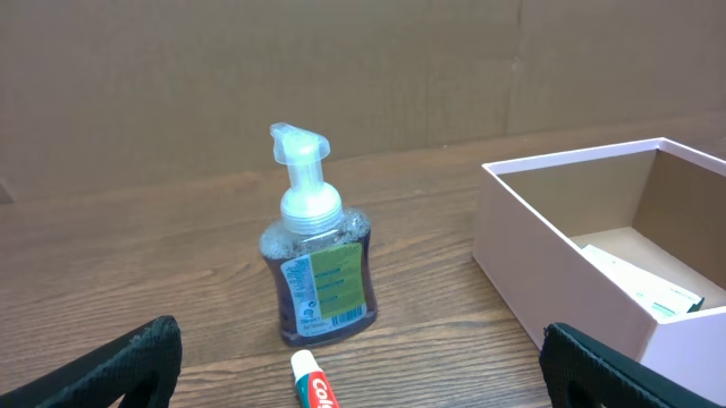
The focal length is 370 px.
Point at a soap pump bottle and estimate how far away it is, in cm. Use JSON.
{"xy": [313, 243], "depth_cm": 25.2}
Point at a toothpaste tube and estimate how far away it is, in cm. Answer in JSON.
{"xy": [313, 387], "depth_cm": 24.4}
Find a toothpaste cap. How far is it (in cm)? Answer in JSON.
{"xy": [303, 363], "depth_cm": 26.3}
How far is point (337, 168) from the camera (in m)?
0.596
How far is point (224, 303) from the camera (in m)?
0.348
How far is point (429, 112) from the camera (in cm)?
61.3
